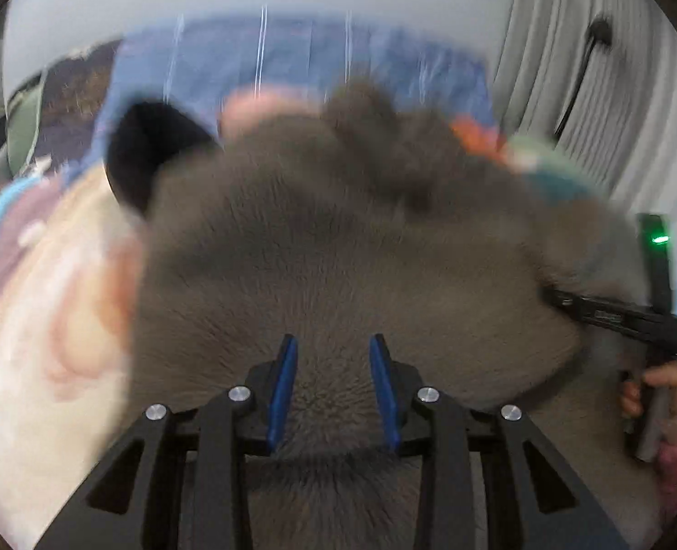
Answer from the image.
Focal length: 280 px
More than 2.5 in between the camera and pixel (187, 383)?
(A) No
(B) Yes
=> B
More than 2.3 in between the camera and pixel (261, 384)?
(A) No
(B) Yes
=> B
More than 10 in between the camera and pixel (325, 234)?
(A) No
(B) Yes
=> A
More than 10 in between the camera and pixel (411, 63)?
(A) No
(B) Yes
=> B
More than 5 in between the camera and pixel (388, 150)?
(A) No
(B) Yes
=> B
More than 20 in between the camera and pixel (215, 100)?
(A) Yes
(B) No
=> A
